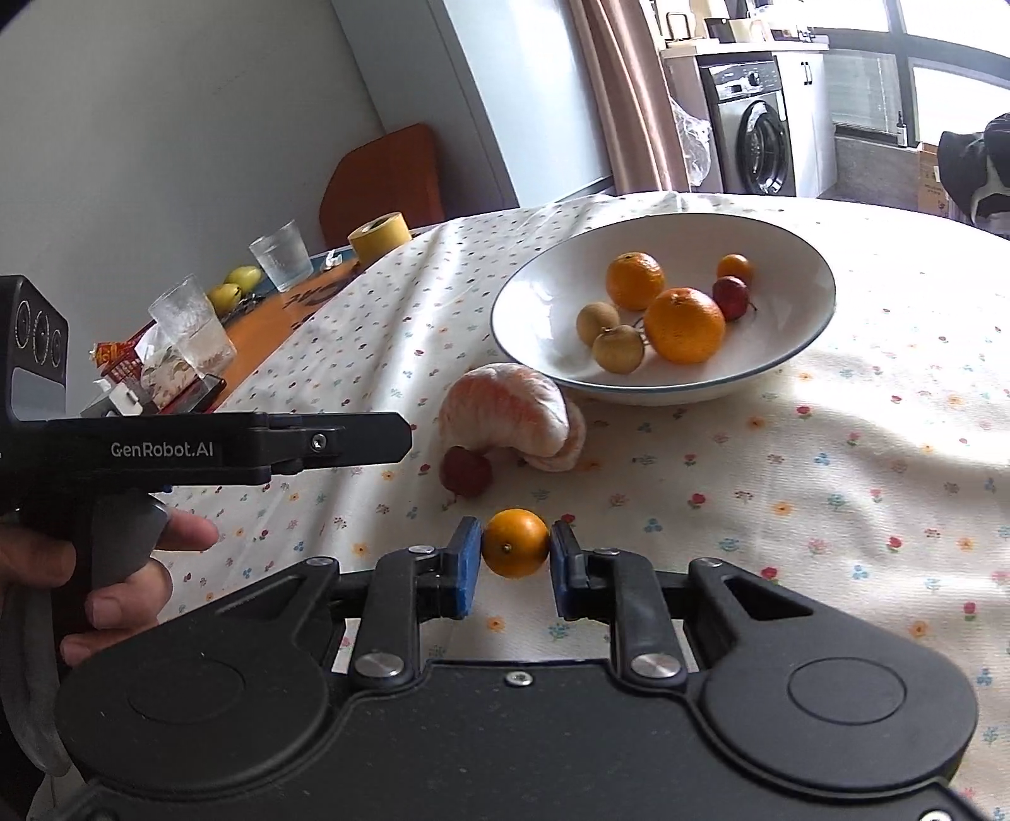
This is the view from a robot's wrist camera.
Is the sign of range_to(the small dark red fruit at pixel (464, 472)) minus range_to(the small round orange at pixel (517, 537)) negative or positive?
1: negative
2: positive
2
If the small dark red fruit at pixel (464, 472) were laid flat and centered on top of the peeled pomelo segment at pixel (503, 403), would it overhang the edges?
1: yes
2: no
2
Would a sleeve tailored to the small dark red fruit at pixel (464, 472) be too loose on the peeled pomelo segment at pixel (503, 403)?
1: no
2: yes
1
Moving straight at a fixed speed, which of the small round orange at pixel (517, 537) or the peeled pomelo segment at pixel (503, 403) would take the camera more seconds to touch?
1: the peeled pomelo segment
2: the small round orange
1
